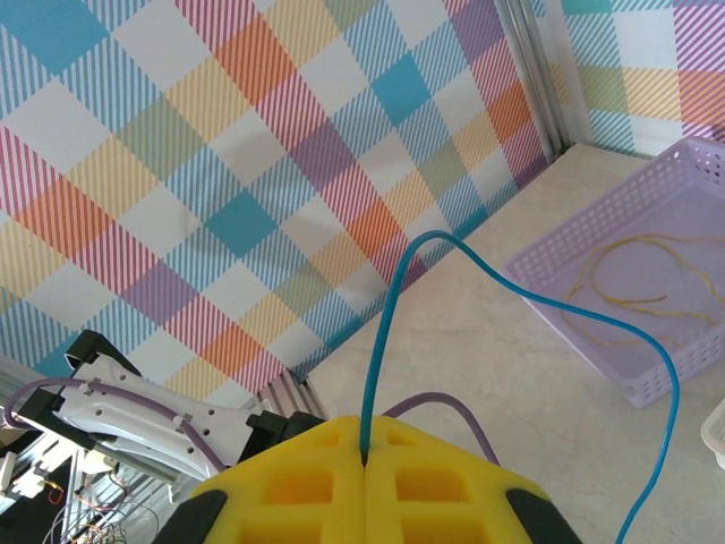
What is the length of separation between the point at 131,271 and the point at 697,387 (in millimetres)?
772

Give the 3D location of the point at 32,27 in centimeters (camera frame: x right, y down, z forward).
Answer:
(-38.5, -29.1, 52.3)

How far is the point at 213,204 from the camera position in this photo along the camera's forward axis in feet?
2.282

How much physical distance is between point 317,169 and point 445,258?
0.304 m

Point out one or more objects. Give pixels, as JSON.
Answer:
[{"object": "blue cable", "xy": [382, 341]}]

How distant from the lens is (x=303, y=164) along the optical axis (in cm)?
72.9

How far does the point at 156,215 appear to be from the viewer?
2.192ft

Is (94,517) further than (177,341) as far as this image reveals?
Yes

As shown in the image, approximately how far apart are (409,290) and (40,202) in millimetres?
606

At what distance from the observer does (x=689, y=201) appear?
0.661m

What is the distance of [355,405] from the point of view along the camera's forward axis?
0.746 meters

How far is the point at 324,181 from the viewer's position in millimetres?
757

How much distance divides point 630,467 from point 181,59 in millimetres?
746

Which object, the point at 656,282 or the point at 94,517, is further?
the point at 94,517

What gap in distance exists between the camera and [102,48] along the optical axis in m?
0.557

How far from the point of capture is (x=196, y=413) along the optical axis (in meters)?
0.393

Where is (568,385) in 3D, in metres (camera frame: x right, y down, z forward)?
(0.277, 0.147, 0.581)

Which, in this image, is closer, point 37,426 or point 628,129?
point 37,426
